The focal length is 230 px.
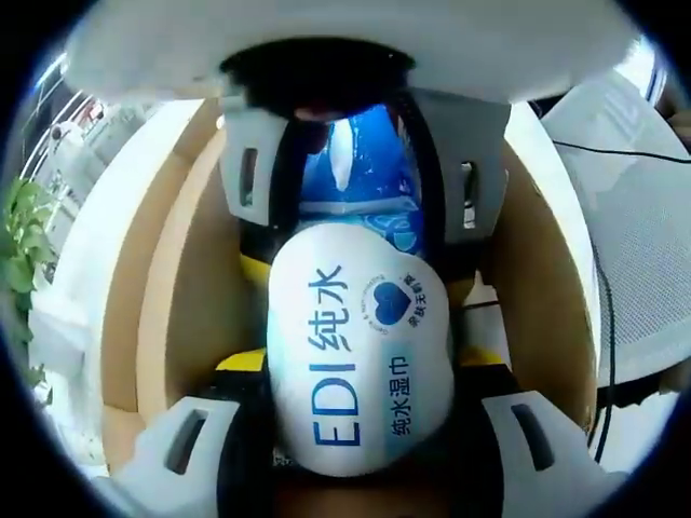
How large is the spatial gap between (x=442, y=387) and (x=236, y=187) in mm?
114

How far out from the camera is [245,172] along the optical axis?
3.06 inches

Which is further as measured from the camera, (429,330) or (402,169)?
(402,169)

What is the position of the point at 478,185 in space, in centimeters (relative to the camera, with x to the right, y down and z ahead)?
(4.2, -2.3, 6.8)

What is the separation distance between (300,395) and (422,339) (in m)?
0.052

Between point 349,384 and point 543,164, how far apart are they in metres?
0.329

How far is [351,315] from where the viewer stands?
0.082 metres

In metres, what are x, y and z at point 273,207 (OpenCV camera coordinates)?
(-0.033, -0.017, 0.087)

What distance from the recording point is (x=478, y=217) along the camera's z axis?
0.077 metres

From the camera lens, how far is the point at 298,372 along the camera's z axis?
0.256 feet

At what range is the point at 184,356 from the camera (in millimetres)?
65

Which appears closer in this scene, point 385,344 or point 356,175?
point 385,344

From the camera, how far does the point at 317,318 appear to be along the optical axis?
0.270 ft

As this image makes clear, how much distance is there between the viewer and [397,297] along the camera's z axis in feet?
0.275

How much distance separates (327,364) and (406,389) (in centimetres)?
3.2

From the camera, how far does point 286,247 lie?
3.65 inches

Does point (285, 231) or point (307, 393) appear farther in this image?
point (285, 231)
